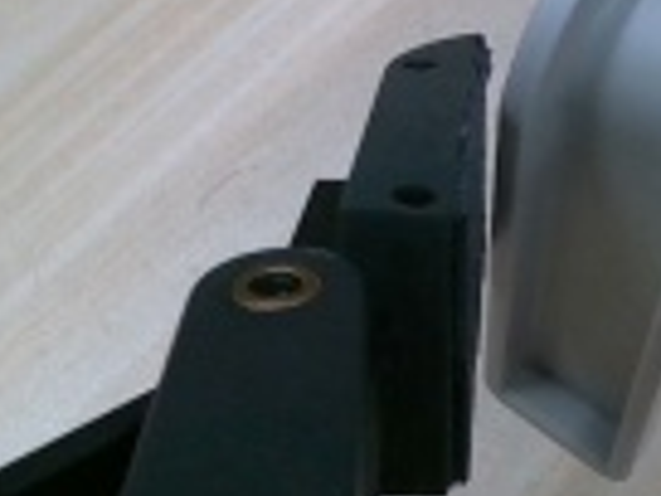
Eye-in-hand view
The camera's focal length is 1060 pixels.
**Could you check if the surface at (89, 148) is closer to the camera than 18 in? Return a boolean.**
True

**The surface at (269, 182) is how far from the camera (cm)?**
~18.7 cm.

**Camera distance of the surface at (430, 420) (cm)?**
~8.6 cm.

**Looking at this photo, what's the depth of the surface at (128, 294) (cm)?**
~18.1 cm.

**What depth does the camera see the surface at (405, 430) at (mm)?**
~87 mm.

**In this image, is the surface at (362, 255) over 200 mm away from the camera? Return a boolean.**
False

